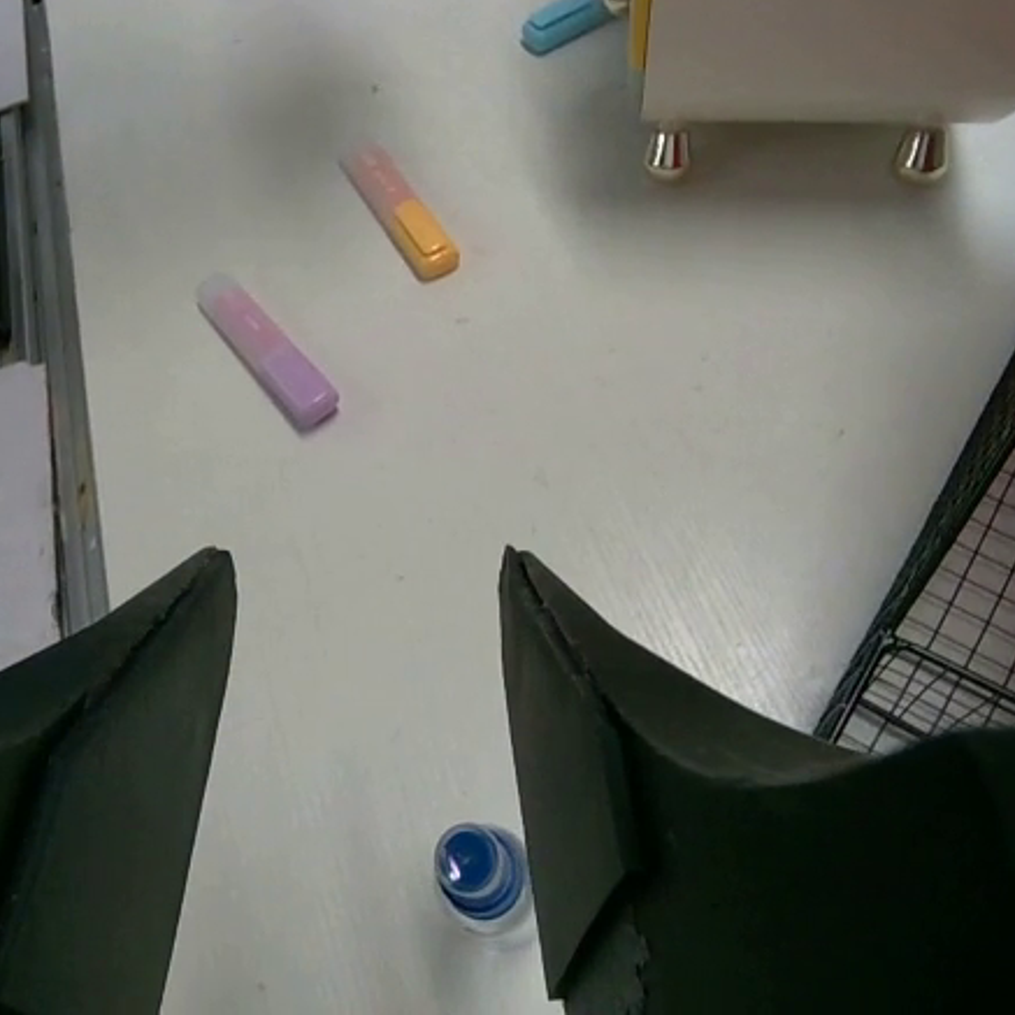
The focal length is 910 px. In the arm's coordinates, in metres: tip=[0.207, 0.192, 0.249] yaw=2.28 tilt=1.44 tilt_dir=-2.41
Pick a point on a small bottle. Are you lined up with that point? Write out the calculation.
Small bottle: at (484, 886)
Spot straight below the gripper: (480, 835)
Offset right in the picture ≈ 0.009 m
Offset up in the picture ≈ -0.033 m
Picture right, in the arm's axes = (cos(yaw), sin(yaw)) = (cos(2.28), sin(2.28)) = (-0.651, 0.759)
Picture up, in the arm's axes = (-sin(yaw), cos(yaw)) = (-0.759, -0.651)
Move = offset right × picture right + offset up × picture up = 0.009 × (-0.651, 0.759) + (-0.033) × (-0.759, -0.651) = (0.019, 0.028) m
New position = tip + move = (0.207, 0.192) + (0.019, 0.028) = (0.226, 0.220) m
Distance to move = √(0.019² + 0.028²) = 0.034 m
Lined up (within 0.02 m)? 0.034 ≥ 0.02, so no
